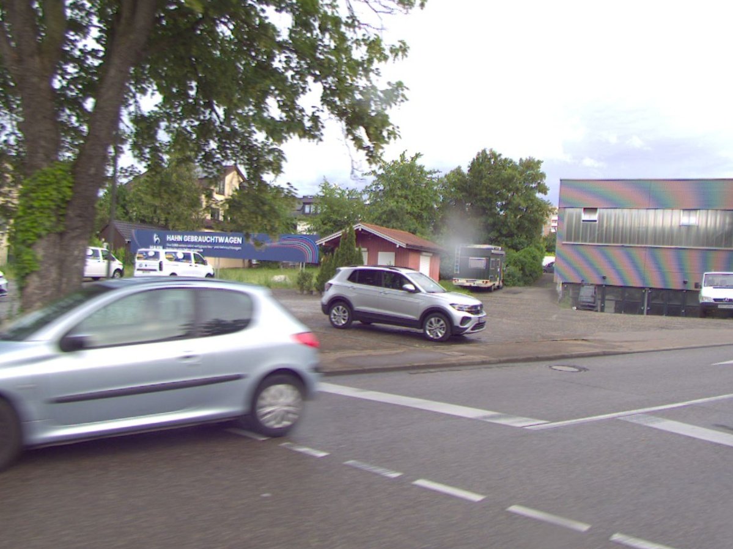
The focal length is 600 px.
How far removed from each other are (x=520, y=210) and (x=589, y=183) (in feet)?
60.4

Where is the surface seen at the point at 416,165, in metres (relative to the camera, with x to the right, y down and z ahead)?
(4.98, -10.83, 62.70)

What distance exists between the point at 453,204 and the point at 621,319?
149 feet

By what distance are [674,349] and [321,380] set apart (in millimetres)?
10074

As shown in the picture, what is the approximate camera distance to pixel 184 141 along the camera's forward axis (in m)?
13.0

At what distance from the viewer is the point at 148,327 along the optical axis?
4.89m

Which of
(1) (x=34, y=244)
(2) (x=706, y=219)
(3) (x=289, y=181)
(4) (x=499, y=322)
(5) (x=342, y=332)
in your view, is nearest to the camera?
(5) (x=342, y=332)

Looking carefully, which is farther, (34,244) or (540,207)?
(540,207)

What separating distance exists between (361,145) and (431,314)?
173 inches

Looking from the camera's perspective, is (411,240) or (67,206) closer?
(67,206)

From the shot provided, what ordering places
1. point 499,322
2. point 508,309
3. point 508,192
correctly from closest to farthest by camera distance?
point 499,322
point 508,309
point 508,192

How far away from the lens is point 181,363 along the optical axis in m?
4.96

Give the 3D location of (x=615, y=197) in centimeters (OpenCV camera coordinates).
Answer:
(1691, -505, 4245)

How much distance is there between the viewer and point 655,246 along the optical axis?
41.6 metres

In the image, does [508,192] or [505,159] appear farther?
[505,159]

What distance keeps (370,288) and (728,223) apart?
34549mm

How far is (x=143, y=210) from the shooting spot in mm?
53339

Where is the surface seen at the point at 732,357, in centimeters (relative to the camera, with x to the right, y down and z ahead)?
(688, 152, 1184)

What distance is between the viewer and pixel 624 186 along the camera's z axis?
4224 cm

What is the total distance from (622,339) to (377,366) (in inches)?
292

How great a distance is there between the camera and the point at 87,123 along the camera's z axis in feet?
30.4

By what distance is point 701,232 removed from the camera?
40779 millimetres

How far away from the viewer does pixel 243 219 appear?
1388 cm
